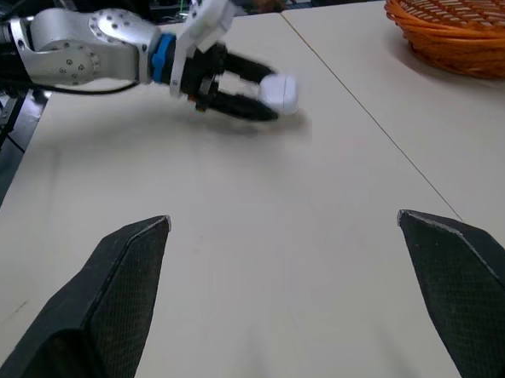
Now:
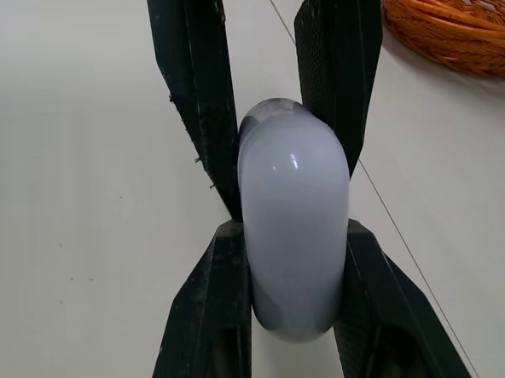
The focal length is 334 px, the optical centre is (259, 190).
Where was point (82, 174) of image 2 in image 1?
[197, 174]
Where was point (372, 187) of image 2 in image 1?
[413, 168]
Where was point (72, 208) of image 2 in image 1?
[193, 194]
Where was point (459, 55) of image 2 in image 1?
[481, 64]
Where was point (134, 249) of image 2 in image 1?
[237, 215]
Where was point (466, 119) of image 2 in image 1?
[496, 113]
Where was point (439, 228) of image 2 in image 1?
[477, 192]
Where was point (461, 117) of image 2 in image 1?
[492, 112]
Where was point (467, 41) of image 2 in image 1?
[483, 51]
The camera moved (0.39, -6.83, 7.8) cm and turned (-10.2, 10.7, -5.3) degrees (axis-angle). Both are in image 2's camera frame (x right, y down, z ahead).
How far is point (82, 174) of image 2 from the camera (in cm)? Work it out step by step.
In image 1: (197, 174)
Lens distortion: small
With the camera's turn undone = (197, 174) rotated by (10.2, -10.7, 5.3) degrees = (131, 101)
Shift in y = 101 − 174 = -73 px
Pixels from centre = 101 − 190 = -89 px
Depth = (focal length × move down − pixels from centre × move ahead) / shift = (334 × (-6.83) − (-89) × 7.8) / (-73) = (-2281.22 − (-694.2)) / (-73) = -1587.02 / (-73) = 21.7 cm
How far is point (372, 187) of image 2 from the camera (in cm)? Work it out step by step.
In image 1: (413, 168)
Lens distortion: small
With the camera's turn undone = (413, 168) rotated by (10.2, -10.7, 5.3) degrees = (349, 121)
Shift in y = 121 − 187 = -66 px
Pixels from centre = 121 − 190 = -69 px
Depth = (focal length × move down − pixels from centre × move ahead) / shift = (334 × (-6.83) − (-69) × 7.8) / (-66) = (-2281.22 − (-538.2)) / (-66) = -1743.02 / (-66) = 26.4 cm
